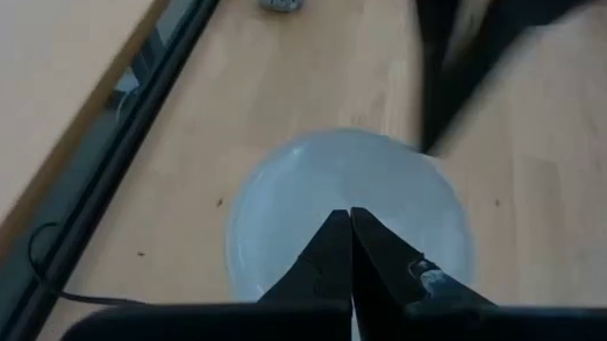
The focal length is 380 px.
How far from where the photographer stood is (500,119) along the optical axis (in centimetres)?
37.5

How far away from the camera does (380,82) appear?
0.398m

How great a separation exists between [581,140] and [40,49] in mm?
582

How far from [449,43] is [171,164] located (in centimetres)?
27.9

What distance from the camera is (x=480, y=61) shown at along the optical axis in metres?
0.139

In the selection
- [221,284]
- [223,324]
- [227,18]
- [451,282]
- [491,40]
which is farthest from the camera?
[227,18]

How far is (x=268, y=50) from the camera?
42.1cm

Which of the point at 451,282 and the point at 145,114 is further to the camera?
the point at 145,114

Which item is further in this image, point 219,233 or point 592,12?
point 592,12

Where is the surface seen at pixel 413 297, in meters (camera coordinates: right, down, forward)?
(0.018, 0.020, 0.060)

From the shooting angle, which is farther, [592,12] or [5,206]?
[592,12]

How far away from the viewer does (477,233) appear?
1.040 ft

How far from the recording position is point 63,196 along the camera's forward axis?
0.333 m

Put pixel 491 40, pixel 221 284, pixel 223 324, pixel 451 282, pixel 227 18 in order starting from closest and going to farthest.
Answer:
pixel 223 324 < pixel 451 282 < pixel 491 40 < pixel 221 284 < pixel 227 18

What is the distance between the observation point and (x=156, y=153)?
0.358 m

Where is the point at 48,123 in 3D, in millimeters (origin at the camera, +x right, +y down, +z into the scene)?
(-249, -45, 370)

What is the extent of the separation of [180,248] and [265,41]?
24.7cm

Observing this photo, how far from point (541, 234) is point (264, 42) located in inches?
13.33

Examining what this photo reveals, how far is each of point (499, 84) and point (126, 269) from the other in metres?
0.405

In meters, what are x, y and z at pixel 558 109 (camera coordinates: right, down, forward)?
(0.267, -0.063, 0.380)

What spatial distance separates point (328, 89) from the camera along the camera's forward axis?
39.4 cm

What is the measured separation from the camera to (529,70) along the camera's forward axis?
0.406 m
